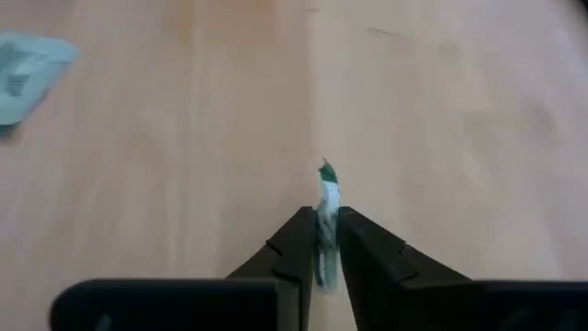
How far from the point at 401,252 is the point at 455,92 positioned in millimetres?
187

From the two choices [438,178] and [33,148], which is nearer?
[33,148]

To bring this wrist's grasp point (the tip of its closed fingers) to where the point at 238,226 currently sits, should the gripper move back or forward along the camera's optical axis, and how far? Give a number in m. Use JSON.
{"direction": "forward", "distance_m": 0.030}

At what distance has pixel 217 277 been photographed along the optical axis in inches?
5.02

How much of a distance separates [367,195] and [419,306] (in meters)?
0.11

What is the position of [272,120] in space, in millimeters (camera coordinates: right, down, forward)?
(-13, -26, 167)

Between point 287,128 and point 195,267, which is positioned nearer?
point 195,267

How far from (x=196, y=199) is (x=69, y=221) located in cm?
5.1

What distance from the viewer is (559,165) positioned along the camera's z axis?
20.8 cm

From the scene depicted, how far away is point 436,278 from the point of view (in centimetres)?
5.8

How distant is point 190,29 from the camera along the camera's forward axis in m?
0.18

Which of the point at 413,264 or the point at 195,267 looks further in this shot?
the point at 195,267

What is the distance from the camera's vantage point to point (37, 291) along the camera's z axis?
111 millimetres

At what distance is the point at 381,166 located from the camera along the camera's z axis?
0.17 m

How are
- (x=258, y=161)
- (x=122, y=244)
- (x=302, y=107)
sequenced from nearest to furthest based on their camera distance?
(x=122, y=244) < (x=258, y=161) < (x=302, y=107)

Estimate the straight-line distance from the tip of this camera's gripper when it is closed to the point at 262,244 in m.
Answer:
0.04

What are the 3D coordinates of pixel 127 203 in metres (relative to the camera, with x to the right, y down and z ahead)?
(-0.075, 0.016, 0.131)

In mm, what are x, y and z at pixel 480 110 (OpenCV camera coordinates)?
(134, -41, 213)

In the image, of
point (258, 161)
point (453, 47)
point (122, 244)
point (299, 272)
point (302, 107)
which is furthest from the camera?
point (453, 47)

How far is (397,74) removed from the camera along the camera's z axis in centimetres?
20.9

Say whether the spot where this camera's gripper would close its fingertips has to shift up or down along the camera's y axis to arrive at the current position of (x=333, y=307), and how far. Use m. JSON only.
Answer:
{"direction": "down", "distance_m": 0.045}

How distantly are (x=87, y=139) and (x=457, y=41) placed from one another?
0.881ft

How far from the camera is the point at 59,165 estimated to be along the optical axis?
0.13m

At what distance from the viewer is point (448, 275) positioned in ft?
0.20

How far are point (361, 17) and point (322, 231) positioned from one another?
187 mm

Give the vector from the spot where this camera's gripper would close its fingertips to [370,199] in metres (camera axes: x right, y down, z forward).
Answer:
(0.030, -0.001, 0.052)

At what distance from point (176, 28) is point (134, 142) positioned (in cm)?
8.0
